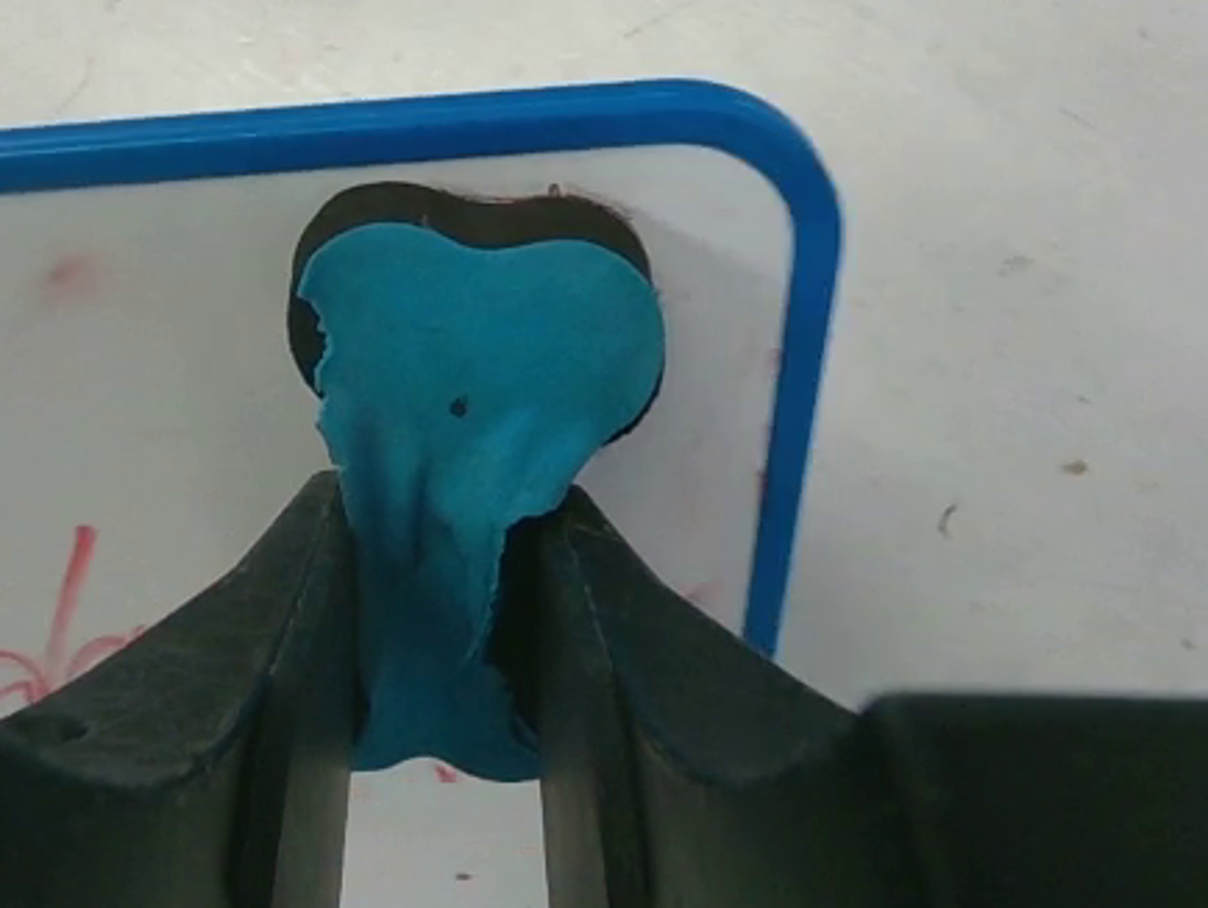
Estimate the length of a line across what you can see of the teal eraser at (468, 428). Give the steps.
True size ≈ 6.1 cm
Endpoints: (442, 760), (487, 202)
Size in pixels = sqrt((487 - 442)^2 + (760 - 202)^2) = 560 px
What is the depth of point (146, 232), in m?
0.132
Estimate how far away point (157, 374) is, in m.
0.144
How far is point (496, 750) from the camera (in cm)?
13.4
